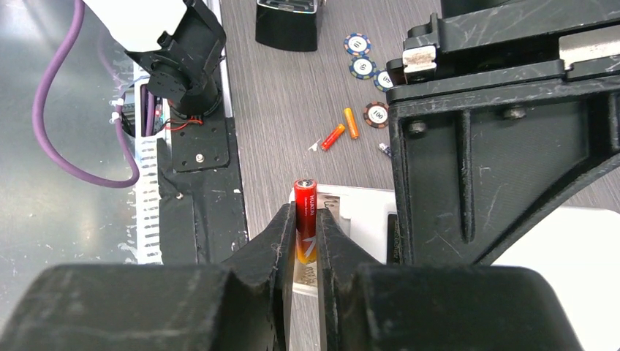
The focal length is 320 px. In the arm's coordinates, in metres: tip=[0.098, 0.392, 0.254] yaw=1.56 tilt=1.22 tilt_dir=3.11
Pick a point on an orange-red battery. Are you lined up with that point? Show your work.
Orange-red battery: at (304, 186)
Going straight down, the gripper lands at: (297, 257)
Error right in the image ≈ -0.001 m
Error up in the image ≈ 0.007 m
Image right, in the arm's axes = (cos(yaw), sin(yaw)) = (cos(1.56), sin(1.56)) = (0.011, 1.000)
Image up, in the arm's axes = (-sin(yaw), cos(yaw)) = (-1.000, 0.011)
Move = error right · image right + error up · image up = -0.001 · (0.011, 1.000) + 0.007 · (-1.000, 0.011) = (-0.007, -0.001) m
New position = tip + move = (0.098, 0.392) + (-0.007, -0.001) = (0.091, 0.391) m
Length of the move = √((-0.007)² + (-0.001)²) = 0.007 m
Lined up (within 0.02 m)? 0.007 < 0.02, so yes
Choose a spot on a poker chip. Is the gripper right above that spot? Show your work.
Poker chip: at (375, 111)
Going straight down, the gripper lands at: (297, 257)
Error right in the image ≈ 0.105 m
Error up in the image ≈ 0.197 m
Image right, in the arm's axes = (cos(yaw), sin(yaw)) = (cos(1.56), sin(1.56)) = (0.011, 1.000)
Image up, in the arm's axes = (-sin(yaw), cos(yaw)) = (-1.000, 0.011)
Move = error right · image right + error up · image up = 0.105 · (0.011, 1.000) + 0.197 · (-1.000, 0.011) = (-0.196, 0.107) m
New position = tip + move = (0.098, 0.392) + (-0.196, 0.107) = (-0.098, 0.499) m
Length of the move = √((-0.196)² + 0.107²) = 0.223 m
Lined up (within 0.02 m)? 0.223 ≥ 0.02, so no
